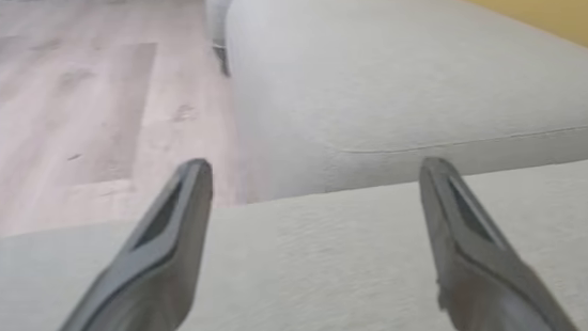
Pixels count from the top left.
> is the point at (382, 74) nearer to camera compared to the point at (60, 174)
Yes
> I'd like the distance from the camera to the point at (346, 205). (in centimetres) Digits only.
39.5
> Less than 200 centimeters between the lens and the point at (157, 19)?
No
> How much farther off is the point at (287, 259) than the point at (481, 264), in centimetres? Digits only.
26.0
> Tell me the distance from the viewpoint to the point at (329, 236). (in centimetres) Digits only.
36.0
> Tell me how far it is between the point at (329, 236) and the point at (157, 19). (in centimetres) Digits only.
252.0
